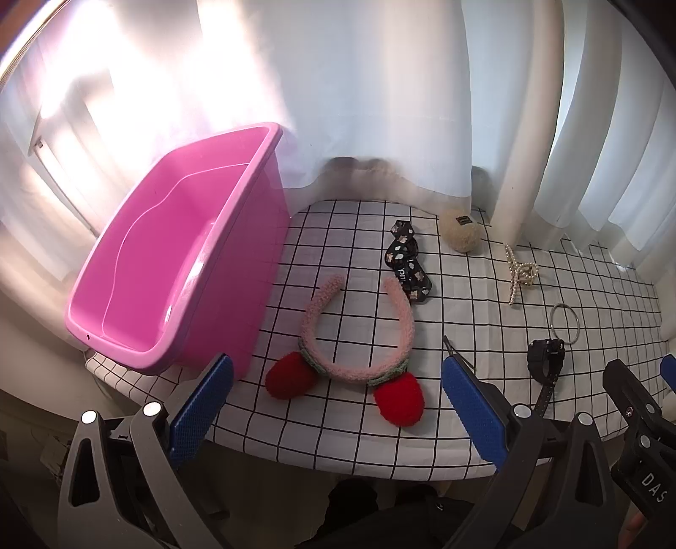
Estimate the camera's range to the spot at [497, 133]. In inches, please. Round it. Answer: 11 inches.
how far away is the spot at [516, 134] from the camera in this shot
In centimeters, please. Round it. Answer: 24 centimeters.
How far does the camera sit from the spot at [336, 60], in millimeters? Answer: 260 millimeters.
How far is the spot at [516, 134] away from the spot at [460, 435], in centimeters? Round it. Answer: 39 centimeters.
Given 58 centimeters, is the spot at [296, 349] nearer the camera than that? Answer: Yes.
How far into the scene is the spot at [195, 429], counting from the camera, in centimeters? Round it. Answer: 7 centimeters.
